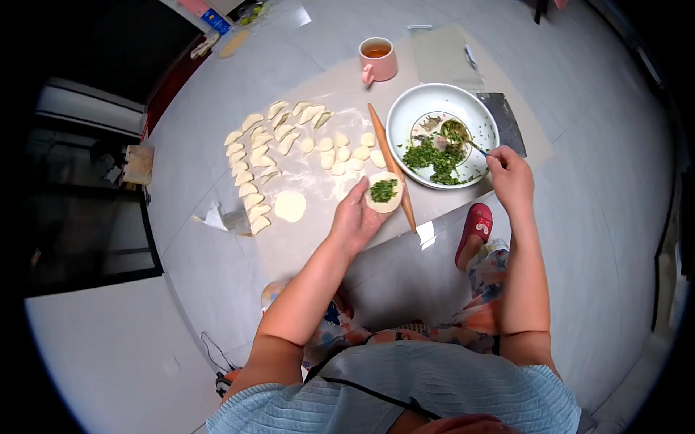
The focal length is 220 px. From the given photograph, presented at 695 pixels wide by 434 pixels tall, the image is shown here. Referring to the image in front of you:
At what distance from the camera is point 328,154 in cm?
50.4

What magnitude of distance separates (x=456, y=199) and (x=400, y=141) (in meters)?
0.17

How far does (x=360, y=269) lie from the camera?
820 mm

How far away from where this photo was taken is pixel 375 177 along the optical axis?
386 mm

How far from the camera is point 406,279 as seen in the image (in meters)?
0.80

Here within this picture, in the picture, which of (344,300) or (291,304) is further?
(344,300)

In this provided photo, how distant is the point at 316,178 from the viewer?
51.9 cm

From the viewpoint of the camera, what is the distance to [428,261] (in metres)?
0.78

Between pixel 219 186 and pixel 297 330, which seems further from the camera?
pixel 219 186

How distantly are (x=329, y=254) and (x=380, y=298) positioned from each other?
55.0 centimetres

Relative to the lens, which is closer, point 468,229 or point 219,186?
point 468,229

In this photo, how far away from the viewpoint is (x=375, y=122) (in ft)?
1.54

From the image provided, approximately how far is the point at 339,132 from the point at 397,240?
0.46m

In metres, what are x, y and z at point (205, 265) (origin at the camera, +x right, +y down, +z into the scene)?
(-0.814, 0.224, 0.994)

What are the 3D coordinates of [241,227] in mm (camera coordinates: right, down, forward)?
(-406, 12, 716)

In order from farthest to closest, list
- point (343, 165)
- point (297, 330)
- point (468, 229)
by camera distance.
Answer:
point (468, 229)
point (343, 165)
point (297, 330)

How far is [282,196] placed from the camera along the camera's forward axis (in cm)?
53.4

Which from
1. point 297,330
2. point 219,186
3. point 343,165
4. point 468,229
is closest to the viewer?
point 297,330

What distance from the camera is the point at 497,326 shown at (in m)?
0.33

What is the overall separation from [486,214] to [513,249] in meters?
0.48

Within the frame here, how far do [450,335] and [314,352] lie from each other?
0.987 feet

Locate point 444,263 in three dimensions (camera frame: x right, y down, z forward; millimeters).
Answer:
(321, 145, 762)

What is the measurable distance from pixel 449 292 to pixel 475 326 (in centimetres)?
37.6
